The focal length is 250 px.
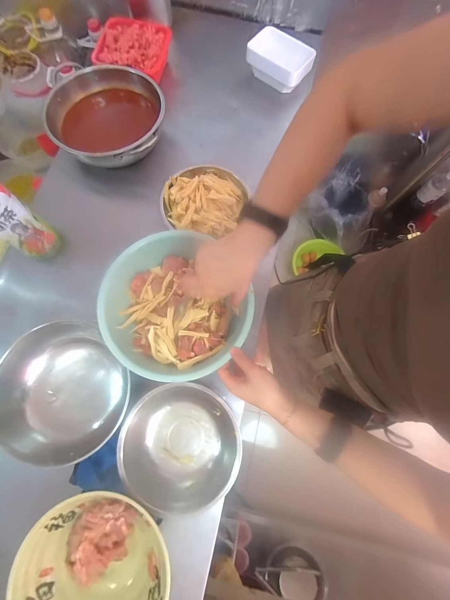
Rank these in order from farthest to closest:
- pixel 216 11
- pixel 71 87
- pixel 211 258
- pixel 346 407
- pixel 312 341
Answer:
pixel 216 11
pixel 71 87
pixel 312 341
pixel 346 407
pixel 211 258

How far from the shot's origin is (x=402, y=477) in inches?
11.55

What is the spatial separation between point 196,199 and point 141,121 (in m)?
0.330

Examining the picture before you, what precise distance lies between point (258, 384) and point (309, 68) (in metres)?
0.807

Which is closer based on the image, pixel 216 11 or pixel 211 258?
pixel 211 258

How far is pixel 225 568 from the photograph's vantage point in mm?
768

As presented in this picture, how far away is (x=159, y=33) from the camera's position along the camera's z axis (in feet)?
2.148

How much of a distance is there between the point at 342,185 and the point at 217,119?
33.98 inches

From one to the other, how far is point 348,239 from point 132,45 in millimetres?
1081

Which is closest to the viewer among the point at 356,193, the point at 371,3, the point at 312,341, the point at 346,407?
the point at 346,407

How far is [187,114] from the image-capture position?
0.689 m

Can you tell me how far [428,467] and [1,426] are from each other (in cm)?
59.1

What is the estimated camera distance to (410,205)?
46.80 inches

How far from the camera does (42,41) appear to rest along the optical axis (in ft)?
2.769

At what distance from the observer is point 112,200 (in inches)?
26.41

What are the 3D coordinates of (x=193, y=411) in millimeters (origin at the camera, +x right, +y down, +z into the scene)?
(-61, 218, 499)

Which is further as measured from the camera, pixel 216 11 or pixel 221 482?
pixel 216 11

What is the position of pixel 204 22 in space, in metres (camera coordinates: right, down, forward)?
(-0.062, -0.840, 0.770)

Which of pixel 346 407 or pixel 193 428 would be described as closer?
pixel 346 407

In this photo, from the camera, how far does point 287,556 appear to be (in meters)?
0.898

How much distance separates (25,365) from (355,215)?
1.334m

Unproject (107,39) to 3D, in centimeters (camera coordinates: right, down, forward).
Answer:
(-30.1, -67.0, 65.5)

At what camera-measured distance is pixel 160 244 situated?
19.16 inches
